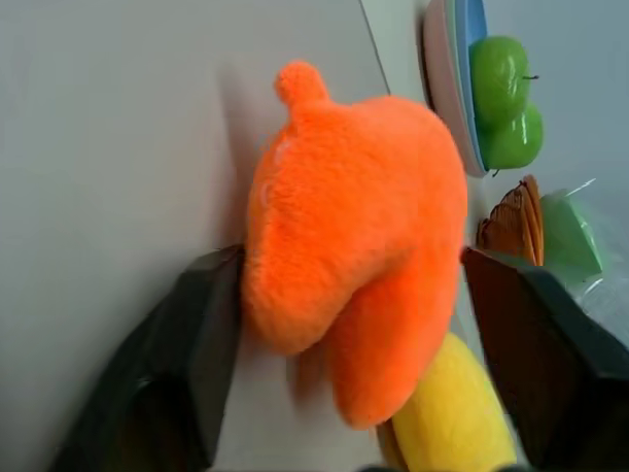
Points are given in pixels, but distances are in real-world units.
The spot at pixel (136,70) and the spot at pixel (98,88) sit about 0.4 inches from each other.
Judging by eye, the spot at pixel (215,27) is 4.4 inches from the camera.
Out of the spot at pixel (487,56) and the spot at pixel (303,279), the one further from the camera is the spot at pixel (487,56).
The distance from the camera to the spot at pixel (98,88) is 3.2 inches.
